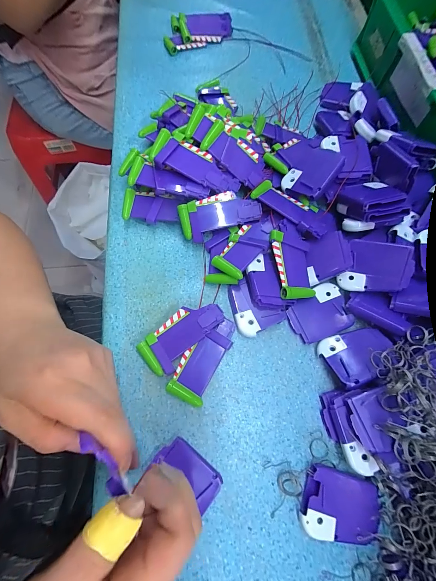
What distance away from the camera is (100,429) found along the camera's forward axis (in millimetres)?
152

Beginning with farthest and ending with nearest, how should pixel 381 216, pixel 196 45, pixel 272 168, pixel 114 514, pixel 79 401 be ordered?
pixel 196 45
pixel 272 168
pixel 381 216
pixel 79 401
pixel 114 514

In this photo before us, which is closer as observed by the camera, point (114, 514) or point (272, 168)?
point (114, 514)

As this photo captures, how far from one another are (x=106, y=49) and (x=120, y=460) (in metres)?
0.81

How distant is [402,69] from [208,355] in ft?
1.41

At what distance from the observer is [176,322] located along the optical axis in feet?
0.88

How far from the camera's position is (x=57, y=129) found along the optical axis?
26.74 inches

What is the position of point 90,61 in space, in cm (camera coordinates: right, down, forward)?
(-28.6, -51.1, 59.4)

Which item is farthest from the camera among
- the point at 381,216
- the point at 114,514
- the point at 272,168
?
the point at 272,168

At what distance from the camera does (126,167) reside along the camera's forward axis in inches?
12.17

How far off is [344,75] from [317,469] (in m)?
0.56

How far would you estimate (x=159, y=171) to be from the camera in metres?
0.29

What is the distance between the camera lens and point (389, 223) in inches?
11.18

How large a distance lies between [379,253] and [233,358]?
0.18 metres

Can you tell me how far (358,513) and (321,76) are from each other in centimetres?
55.1

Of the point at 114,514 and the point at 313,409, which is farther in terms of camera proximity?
the point at 313,409

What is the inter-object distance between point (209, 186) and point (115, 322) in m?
0.18

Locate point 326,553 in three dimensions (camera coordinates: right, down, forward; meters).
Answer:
(0.091, 0.220, 0.217)

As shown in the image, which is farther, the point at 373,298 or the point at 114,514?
the point at 373,298

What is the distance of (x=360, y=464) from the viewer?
0.730 ft

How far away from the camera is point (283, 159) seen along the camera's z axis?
1.066 ft

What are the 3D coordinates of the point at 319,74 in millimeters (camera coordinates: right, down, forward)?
(156, -332, 414)

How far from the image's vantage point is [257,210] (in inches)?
11.78
